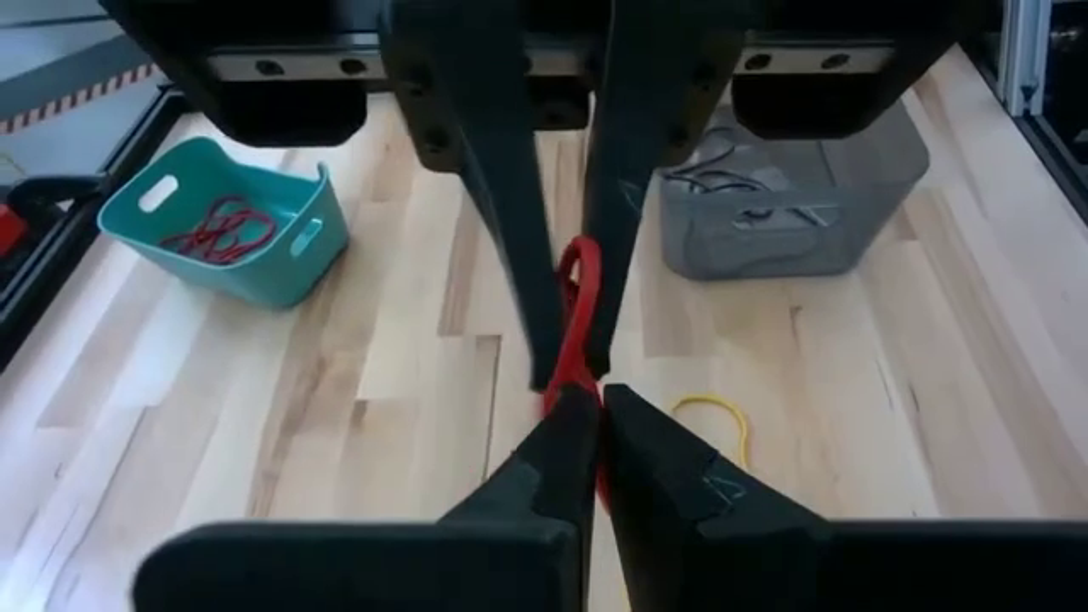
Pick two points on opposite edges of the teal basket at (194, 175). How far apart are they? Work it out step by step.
Real size ≈ 16.3 cm
Opposite edges: (131, 182), (339, 251)
Size in pixels = √((339 − 131)² + (251 − 182)²) = 219 px
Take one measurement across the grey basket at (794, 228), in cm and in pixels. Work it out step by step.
Real size ≈ 12.6 cm
Opposite edges: (661, 194), (911, 190)
Size in pixels = √((911 − 661)² + (194 − 190)²) = 250 px
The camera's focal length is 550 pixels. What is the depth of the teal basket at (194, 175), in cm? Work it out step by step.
Distance = focal length × real size ÷ size in pixels = 550 × 16.3 ÷ 219 = 40.9 cm
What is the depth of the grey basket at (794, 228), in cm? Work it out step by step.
Distance = focal length × real size ÷ size in pixels = 550 × 12.6 ÷ 250 = 27.7 cm
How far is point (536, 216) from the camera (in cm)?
11.3
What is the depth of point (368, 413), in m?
0.329
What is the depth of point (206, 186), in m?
0.436
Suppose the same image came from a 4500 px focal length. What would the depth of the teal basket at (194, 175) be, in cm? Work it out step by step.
Distance = focal length × real size ÷ size in pixels = 4500 × 16.3 ÷ 219 = 334.9 cm
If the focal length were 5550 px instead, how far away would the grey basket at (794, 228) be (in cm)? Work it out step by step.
Distance = focal length × real size ÷ size in pixels = 5550 × 12.6 ÷ 250 = 279.7 cm
